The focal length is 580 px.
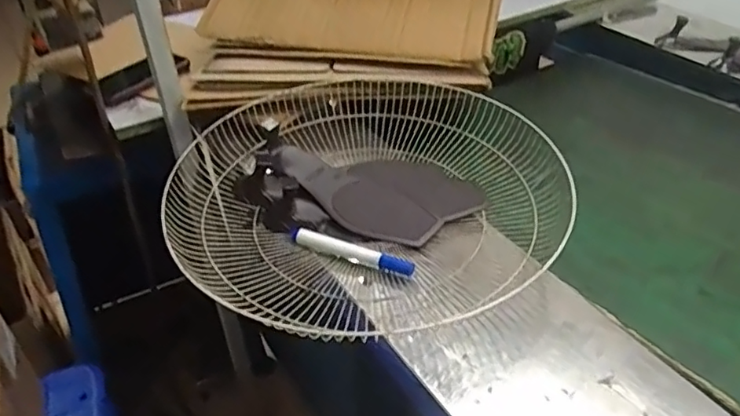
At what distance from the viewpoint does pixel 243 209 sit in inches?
26.51

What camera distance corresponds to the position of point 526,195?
0.668m

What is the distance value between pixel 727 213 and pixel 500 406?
459 mm

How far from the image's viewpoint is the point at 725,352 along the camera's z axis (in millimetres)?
567

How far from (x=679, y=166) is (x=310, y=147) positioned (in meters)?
0.532

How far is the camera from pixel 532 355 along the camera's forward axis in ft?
1.753

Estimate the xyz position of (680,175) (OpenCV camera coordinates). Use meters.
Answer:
(0.437, -0.046, 0.813)

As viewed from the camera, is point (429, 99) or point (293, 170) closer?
point (293, 170)

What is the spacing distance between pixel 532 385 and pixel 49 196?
87.8 cm

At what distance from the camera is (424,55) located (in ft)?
2.717

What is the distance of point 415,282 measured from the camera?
1.985 feet

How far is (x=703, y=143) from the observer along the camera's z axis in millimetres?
909

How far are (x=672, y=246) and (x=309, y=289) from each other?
1.423 ft

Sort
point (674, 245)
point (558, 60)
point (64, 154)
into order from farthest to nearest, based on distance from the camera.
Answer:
1. point (558, 60)
2. point (64, 154)
3. point (674, 245)

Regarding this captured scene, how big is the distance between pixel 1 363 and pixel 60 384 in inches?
10.07

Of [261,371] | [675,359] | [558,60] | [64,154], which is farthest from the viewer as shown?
[261,371]

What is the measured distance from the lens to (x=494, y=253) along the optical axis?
0.614 m

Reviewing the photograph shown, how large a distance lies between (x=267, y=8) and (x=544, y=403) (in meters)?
0.690

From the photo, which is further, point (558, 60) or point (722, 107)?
point (558, 60)

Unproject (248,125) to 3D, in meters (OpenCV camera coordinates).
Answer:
(-0.161, -0.110, 0.764)

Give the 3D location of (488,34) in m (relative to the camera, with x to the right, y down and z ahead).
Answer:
(0.170, -0.249, 0.830)

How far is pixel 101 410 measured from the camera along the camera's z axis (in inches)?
44.43

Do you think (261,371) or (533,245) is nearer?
(533,245)
